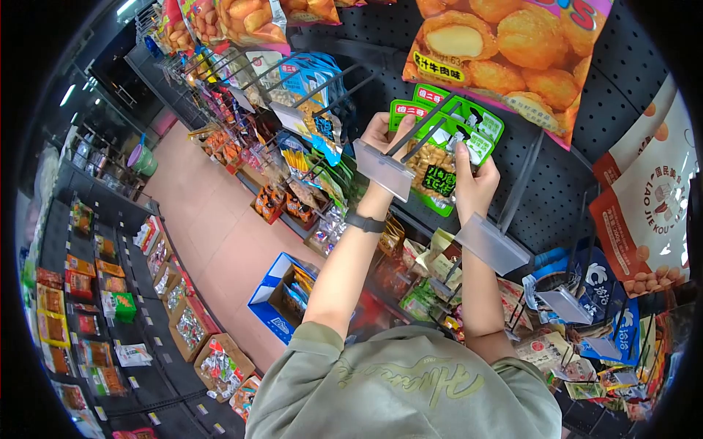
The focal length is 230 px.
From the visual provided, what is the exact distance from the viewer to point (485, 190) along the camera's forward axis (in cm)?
25.1

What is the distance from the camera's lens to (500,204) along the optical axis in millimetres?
404

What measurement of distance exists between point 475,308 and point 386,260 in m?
0.84

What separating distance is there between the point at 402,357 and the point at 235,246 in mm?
1562

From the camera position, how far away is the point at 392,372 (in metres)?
0.25

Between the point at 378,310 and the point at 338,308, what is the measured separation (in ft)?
3.07

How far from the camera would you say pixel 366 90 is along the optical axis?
41.4 centimetres

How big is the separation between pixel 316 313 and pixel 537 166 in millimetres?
416

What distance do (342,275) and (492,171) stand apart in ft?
0.81

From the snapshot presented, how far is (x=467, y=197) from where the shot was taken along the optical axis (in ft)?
0.85

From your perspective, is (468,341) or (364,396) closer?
(364,396)

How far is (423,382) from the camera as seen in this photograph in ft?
0.76

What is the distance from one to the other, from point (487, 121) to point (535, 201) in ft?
0.67

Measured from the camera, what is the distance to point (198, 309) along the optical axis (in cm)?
117.3

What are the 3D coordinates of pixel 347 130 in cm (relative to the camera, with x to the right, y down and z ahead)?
(-2.7, -19.8, 41.7)

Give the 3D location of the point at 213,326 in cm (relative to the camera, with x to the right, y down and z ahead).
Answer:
(-97.8, 64.7, 115.1)

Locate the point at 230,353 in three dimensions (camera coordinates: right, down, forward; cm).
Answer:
(-78.0, 74.3, 102.8)

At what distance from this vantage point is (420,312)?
1.06 meters

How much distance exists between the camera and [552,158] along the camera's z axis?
0.763ft

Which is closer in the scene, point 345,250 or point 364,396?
point 364,396
